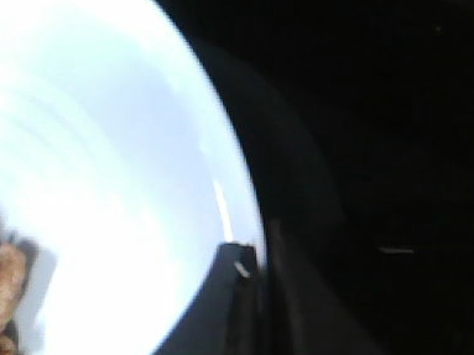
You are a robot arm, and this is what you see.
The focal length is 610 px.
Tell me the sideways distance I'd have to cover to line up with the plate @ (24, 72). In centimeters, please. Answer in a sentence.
I need to move sideways to line up with the plate, and the move is 5.9 centimeters left.

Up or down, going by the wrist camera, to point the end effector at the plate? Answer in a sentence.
In my own camera frame, to point at the plate I have to go up.

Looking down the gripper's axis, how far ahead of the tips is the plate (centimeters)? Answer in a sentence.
In the gripper's forward direction, the gap from the tips to the plate measures 4.7 centimeters.

